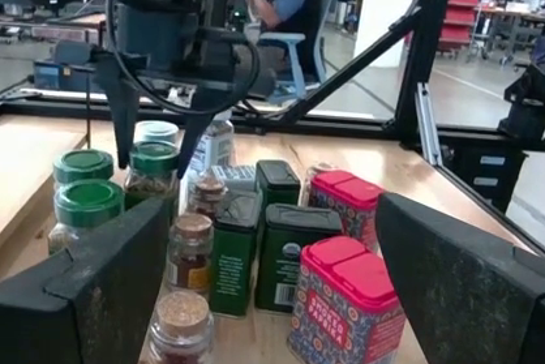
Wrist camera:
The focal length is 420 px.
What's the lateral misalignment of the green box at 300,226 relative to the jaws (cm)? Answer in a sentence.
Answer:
With respect to the gripper tips, the lateral displacement of the green box at 300,226 is 4.2 cm right.
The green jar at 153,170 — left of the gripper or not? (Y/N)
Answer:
Y.
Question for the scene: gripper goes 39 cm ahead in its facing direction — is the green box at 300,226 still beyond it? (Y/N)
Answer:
N.
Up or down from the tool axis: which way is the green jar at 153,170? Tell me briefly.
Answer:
You'd move down.
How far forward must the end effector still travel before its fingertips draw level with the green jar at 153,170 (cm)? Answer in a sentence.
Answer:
In the gripper's forward direction, the gap from the tips to the green jar at 153,170 measures 22.2 cm.
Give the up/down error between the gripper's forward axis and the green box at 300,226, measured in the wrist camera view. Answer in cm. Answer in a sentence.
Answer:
Relative to where the jaws point in the wrist view, the green box at 300,226 is 11.1 cm down.
